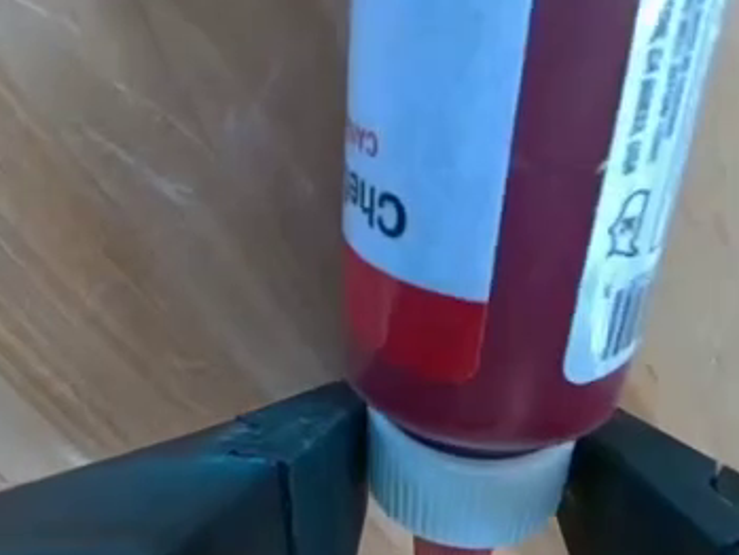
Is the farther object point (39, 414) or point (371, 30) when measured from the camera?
point (39, 414)

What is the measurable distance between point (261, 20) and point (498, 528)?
6.7 centimetres

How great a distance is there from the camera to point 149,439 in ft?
0.349

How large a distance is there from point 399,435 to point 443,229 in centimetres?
2.9

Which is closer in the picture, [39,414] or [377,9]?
[377,9]

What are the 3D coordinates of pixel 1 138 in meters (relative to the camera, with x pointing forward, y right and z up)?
(0.085, -0.044, 0.017)

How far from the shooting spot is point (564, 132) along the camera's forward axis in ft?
0.195

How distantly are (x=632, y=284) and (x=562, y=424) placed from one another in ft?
0.056

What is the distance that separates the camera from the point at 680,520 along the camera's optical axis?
6.3cm

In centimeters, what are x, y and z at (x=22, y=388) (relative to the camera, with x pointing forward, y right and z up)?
(10.1, -5.0, -1.6)

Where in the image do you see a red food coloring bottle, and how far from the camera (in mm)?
(502, 225), 64 mm

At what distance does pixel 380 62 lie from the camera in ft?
0.210

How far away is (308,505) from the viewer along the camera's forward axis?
0.067 meters

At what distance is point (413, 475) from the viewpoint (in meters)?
0.083

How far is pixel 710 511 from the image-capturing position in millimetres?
63

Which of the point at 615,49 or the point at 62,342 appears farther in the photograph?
the point at 62,342

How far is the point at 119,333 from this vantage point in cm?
9.8
